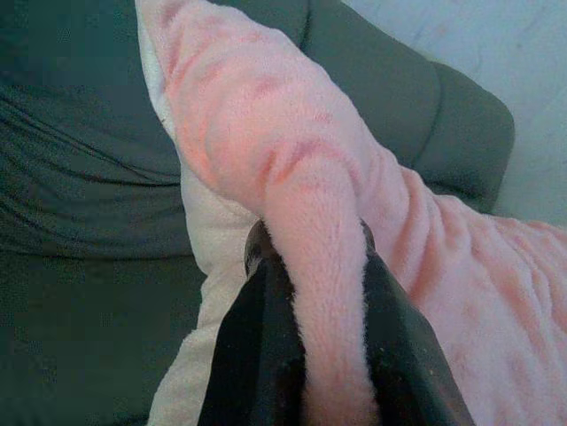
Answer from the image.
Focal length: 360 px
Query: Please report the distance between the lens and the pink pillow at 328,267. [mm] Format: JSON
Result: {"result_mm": 61}
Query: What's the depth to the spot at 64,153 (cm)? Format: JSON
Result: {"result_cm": 48.9}
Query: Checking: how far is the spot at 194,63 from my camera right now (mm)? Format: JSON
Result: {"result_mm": 119}
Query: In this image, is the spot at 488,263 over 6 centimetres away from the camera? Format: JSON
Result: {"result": true}
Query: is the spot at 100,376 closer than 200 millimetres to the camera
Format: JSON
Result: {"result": false}
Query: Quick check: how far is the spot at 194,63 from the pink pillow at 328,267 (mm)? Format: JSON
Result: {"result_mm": 91}
